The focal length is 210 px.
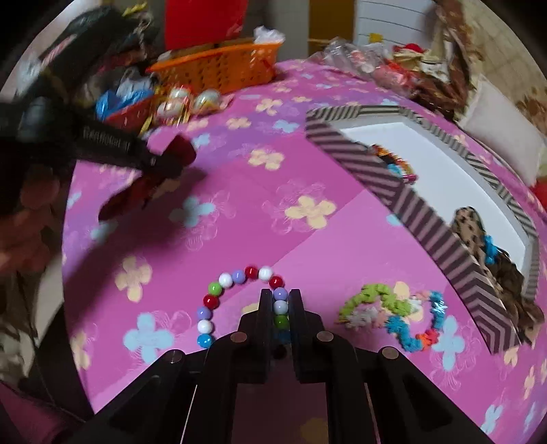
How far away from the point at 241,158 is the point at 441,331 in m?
0.255

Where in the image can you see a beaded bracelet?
[396, 163]

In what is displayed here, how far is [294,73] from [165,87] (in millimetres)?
380

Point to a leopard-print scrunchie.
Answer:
(472, 225)

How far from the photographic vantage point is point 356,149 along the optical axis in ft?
0.580

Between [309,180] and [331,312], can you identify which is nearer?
[331,312]

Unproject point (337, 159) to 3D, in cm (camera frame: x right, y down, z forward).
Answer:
(6.8, -9.2, 21.3)

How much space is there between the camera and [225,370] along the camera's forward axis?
0.193 ft

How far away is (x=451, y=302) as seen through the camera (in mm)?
122

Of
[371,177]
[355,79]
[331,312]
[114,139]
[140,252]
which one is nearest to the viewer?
[114,139]

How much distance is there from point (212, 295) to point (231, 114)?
0.308m

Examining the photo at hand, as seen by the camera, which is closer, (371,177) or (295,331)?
(295,331)

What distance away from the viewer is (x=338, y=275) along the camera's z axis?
0.143m

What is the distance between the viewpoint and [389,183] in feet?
0.521

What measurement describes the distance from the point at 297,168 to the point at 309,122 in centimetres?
7.1

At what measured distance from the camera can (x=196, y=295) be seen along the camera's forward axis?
0.446 feet

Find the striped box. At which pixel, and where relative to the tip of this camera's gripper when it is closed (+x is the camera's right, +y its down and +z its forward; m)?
(362,163), offset (0.082, -0.112, 0.049)

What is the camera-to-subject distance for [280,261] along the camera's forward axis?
0.493 ft

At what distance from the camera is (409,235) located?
160 millimetres

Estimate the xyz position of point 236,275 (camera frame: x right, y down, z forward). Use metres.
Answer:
(-0.026, 0.022, 0.138)
